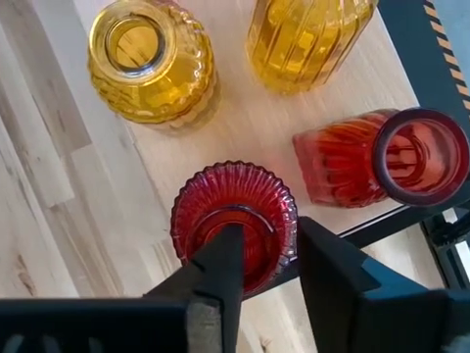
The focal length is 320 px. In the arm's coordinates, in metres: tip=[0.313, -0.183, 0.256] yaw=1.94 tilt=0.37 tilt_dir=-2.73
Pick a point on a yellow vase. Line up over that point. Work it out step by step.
Yellow vase: pixel (305, 30)
Spot straight below the gripper: (271, 231)
Gap right in the picture: about 0.018 m
Gap up in the picture: about 0.086 m
Picture right, in the arm's axes = (cos(yaw), sin(yaw)) = (cos(1.94), sin(1.94)) = (-0.361, 0.933)
Picture up, in the arm's axes = (-sin(yaw), cos(yaw)) = (-0.933, -0.361)
Move = gap right * picture right + gap up * picture up = 0.018 * (-0.361, 0.933) + 0.086 * (-0.933, -0.361) = (-0.087, -0.014) m
New position = tip + move = (0.313, -0.183) + (-0.087, -0.014) = (0.226, -0.197) m
Length of the move = sqrt((-0.087)^2 + (-0.014)^2) = 0.088 m
Already lined up (within 0.02 m)? 0.088 >= 0.02, so no
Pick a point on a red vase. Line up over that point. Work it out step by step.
Red vase: pixel (383, 165)
Spot straight below the gripper: (271, 231)
Gap right in the picture: about 0.042 m
Gap up in the picture: about 0.023 m
Picture right, in the arm's axes = (cos(yaw), sin(yaw)) = (cos(1.94), sin(1.94)) = (-0.361, 0.933)
Picture up, in the arm's axes = (-sin(yaw), cos(yaw)) = (-0.933, -0.361)
Move = gap right * picture right + gap up * picture up = 0.042 * (-0.361, 0.933) + 0.023 * (-0.933, -0.361) = (-0.037, 0.031) m
New position = tip + move = (0.313, -0.183) + (-0.037, 0.031) = (0.276, -0.152) m
Length of the move = sqrt((-0.037)^2 + 0.031^2) = 0.048 m
Already lined up (within 0.02 m)? 0.048 >= 0.02, so no
